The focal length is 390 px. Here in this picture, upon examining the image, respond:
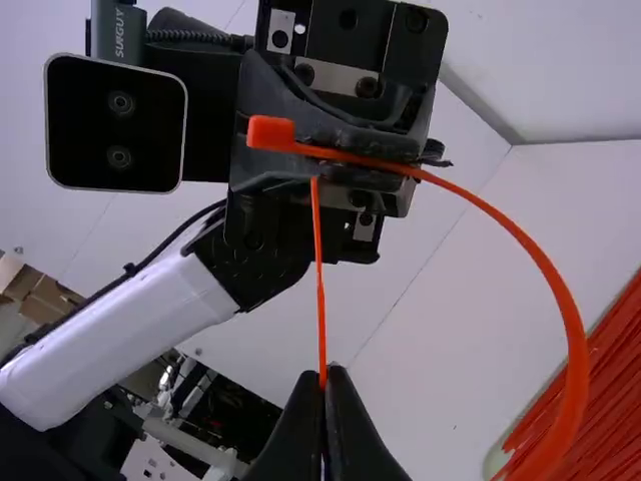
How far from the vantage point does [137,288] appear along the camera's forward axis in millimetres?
252

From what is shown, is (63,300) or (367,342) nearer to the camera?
(367,342)

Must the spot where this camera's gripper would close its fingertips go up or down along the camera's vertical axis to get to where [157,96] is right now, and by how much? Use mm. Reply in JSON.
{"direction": "up", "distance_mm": 88}

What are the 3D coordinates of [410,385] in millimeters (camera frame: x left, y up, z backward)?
(-150, -239, -668)

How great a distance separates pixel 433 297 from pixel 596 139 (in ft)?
1.302

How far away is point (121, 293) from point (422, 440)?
49.2 cm

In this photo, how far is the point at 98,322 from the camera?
10.22 inches

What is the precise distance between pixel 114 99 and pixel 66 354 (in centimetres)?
20.8

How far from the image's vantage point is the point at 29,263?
73.4cm

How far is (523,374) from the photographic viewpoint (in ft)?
1.636

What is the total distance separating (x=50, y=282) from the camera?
96.00 inches

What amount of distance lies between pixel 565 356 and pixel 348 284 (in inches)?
17.69

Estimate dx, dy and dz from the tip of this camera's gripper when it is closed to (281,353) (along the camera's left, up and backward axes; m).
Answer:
(0.087, -0.200, -0.759)

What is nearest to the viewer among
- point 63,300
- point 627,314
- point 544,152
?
point 627,314

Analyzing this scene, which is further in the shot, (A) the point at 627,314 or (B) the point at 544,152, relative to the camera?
(B) the point at 544,152

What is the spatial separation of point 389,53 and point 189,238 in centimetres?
17.1

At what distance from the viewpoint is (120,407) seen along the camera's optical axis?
0.339m

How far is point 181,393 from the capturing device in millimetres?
1771

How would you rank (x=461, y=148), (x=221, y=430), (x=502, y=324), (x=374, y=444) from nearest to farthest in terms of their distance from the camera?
(x=374, y=444)
(x=502, y=324)
(x=461, y=148)
(x=221, y=430)

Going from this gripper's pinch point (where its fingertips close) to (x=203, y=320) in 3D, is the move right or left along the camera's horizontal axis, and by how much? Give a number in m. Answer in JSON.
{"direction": "left", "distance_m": 0.077}

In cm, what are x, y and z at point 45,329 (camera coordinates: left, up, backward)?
(21.3, -6.5, -29.9)

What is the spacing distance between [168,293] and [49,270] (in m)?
0.650

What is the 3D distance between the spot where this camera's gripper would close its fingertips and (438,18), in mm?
132

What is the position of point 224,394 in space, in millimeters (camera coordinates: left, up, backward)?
(458, -704, -1848)

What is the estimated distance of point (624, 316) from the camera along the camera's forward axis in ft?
1.399

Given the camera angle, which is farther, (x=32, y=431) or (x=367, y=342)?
(x=367, y=342)

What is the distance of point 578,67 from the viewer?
1.868 ft
